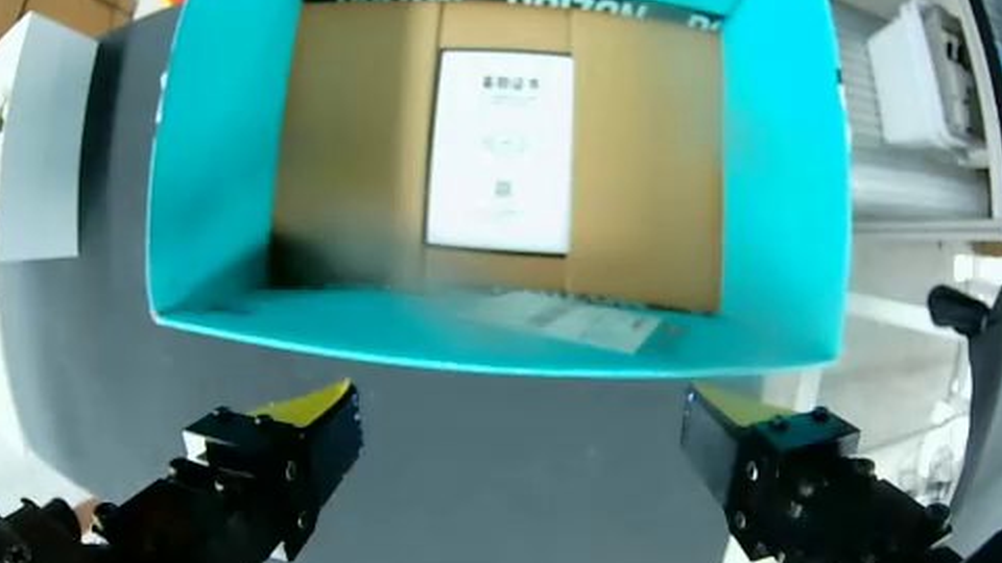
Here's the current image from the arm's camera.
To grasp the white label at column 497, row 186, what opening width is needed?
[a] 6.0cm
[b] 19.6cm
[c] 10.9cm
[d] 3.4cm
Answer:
[c] 10.9cm
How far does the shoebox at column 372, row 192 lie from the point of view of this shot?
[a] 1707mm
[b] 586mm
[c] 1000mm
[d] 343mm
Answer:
[d] 343mm
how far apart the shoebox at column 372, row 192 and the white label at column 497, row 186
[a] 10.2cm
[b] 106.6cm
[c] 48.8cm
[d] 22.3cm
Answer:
[a] 10.2cm
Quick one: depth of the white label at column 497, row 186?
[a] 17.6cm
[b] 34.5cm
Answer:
[b] 34.5cm
